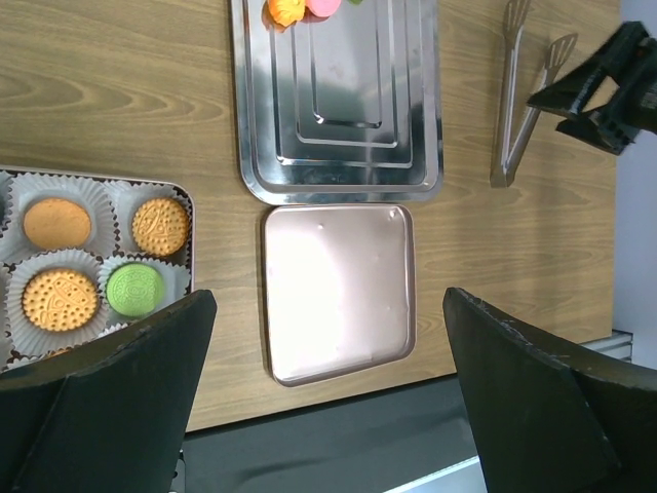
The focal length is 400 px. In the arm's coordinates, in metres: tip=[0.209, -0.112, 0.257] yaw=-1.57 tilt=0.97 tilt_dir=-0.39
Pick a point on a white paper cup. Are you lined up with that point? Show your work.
White paper cup: at (177, 276)
Spot straight below the gripper: (198, 267)
Offset right in the picture: about -0.022 m
Offset up in the picture: about -0.006 m
Picture right, in the arm's axes = (cos(yaw), sin(yaw)) = (cos(-1.57), sin(-1.57)) = (0.001, -1.000)
Picture up, in the arm's axes = (-sin(yaw), cos(yaw)) = (1.000, 0.001)
Move = offset right * picture right + offset up * picture up = -0.022 * (0.001, -1.000) + (-0.006) * (1.000, 0.001) = (-0.006, 0.022) m
New position = tip + move = (0.209, -0.112) + (-0.006, 0.022) = (0.203, -0.090) m
Length of the move = sqrt((-0.006)^2 + 0.022^2) = 0.023 m
Lined up (within 0.02 m)? 0.023 >= 0.02, so no
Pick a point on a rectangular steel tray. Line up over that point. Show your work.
Rectangular steel tray: at (339, 92)
Spot straight below the gripper: (198, 267)
Offset right in the picture: about 0.150 m
Offset up in the picture: about 0.186 m
Picture right, in the arm's axes = (cos(yaw), sin(yaw)) = (cos(-1.57), sin(-1.57)) = (0.001, -1.000)
Picture up, in the arm's axes = (-sin(yaw), cos(yaw)) = (1.000, 0.001)
Move = offset right * picture right + offset up * picture up = 0.150 * (0.001, -1.000) + 0.186 * (1.000, 0.001) = (0.186, -0.150) m
New position = tip + move = (0.209, -0.112) + (0.186, -0.150) = (0.395, -0.262) m
Length of the move = sqrt(0.186^2 + (-0.150)^2) = 0.239 m
Lined up already (within 0.02 m)? 0.239 >= 0.02, so no
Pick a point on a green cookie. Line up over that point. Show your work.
Green cookie: at (136, 290)
Spot straight below the gripper: (198, 267)
Offset right in the picture: about -0.054 m
Offset up in the picture: about -0.016 m
Picture right, in the arm's axes = (cos(yaw), sin(yaw)) = (cos(-1.57), sin(-1.57)) = (0.001, -1.000)
Picture up, in the arm's axes = (-sin(yaw), cos(yaw)) = (1.000, 0.001)
Move = offset right * picture right + offset up * picture up = -0.054 * (0.001, -1.000) + (-0.016) * (1.000, 0.001) = (-0.016, 0.054) m
New position = tip + move = (0.209, -0.112) + (-0.016, 0.054) = (0.193, -0.058) m
Length of the move = sqrt((-0.016)^2 + 0.054^2) = 0.056 m
Lined up already (within 0.02 m)? 0.056 >= 0.02, so no
